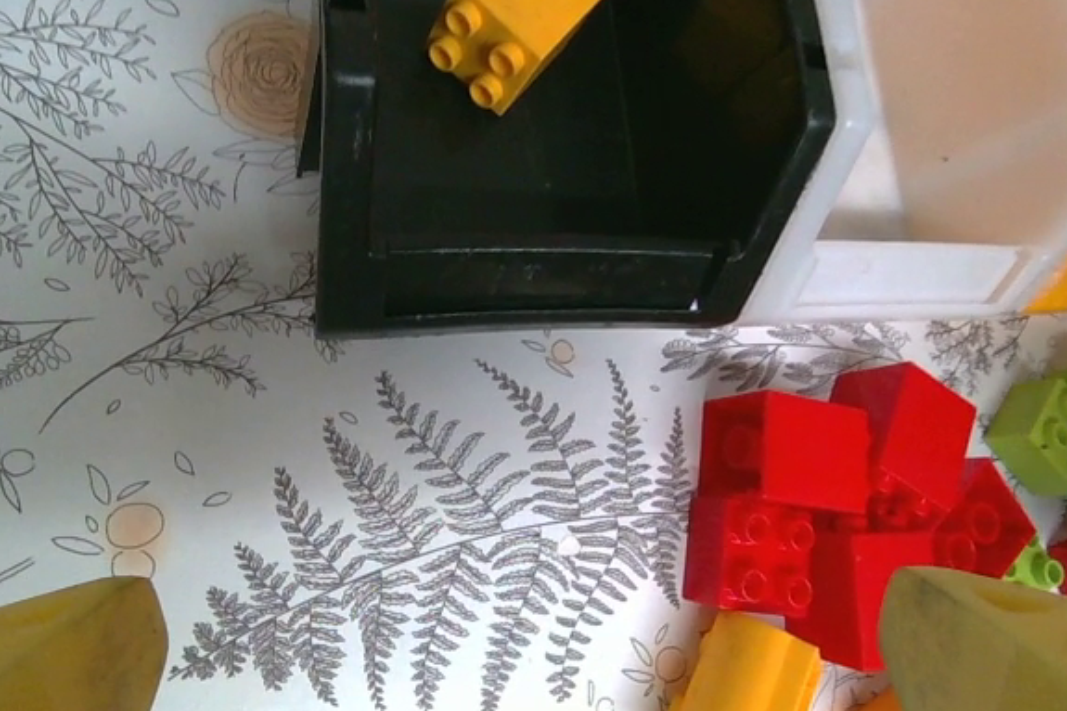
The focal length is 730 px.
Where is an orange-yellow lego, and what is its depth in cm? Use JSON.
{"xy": [514, 6], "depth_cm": 19.8}
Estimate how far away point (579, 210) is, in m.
0.232
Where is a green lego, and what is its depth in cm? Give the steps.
Location: (1043, 427)
Opposite edges: (1041, 381), (1041, 494)
Apparent size = 494 - 381 = 113 px
Physical size ≈ 4.4 cm
Distance from the camera = focal length × physical size / apparent size = 730 × 4.4 / 113 = 28.4 cm
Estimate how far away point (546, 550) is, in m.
0.211
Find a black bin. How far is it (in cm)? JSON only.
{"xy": [631, 192], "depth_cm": 23.9}
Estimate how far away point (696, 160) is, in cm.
21.1
